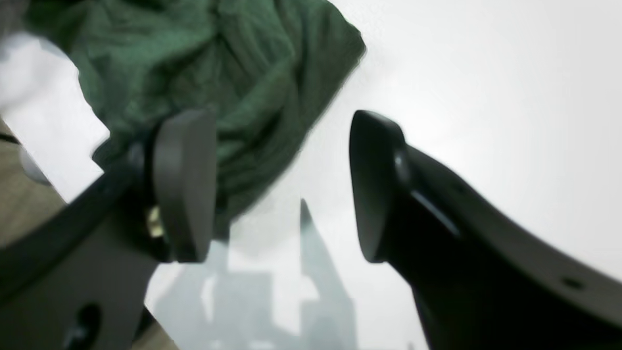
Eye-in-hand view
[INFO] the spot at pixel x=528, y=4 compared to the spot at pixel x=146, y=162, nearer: spot at pixel x=146, y=162
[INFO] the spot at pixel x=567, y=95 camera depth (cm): 22.7
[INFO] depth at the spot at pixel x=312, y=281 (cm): 23.0
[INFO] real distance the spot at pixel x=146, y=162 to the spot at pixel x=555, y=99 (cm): 24.4
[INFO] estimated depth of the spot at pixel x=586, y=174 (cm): 21.9
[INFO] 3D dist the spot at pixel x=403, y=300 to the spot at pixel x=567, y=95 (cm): 16.3
